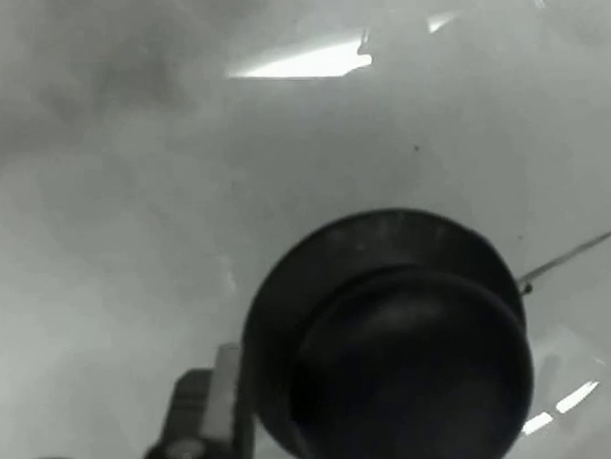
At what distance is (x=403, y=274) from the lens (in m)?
0.149

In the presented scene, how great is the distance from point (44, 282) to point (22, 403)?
32 millimetres

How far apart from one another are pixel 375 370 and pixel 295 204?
64 millimetres

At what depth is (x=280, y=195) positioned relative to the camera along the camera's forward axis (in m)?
0.199

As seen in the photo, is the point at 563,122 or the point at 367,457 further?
the point at 563,122

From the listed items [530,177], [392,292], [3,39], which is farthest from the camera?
[530,177]

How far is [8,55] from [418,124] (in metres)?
0.095

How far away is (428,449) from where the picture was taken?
0.148 m

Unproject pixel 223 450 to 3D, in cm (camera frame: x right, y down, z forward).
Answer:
(-1.2, 3.2, 11.7)

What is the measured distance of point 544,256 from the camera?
21.0 centimetres

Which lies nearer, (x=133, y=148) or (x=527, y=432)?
(x=133, y=148)

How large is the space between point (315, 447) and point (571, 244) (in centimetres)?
9.8

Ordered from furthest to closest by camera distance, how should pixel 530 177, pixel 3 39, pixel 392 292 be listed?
1. pixel 530 177
2. pixel 3 39
3. pixel 392 292

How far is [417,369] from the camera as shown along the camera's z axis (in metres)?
0.146

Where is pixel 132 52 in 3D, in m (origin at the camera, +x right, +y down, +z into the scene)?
(-0.039, -0.040, 0.188)

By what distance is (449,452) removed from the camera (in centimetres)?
14.9

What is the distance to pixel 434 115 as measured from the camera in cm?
19.9

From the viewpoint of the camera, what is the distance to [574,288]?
213 mm

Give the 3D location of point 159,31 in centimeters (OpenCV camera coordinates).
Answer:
(-3.3, -4.4, 18.8)

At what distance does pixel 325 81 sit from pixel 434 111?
1.07 inches

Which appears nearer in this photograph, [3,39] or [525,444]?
[3,39]

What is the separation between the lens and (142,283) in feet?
0.655

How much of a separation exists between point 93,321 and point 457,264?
0.092 metres
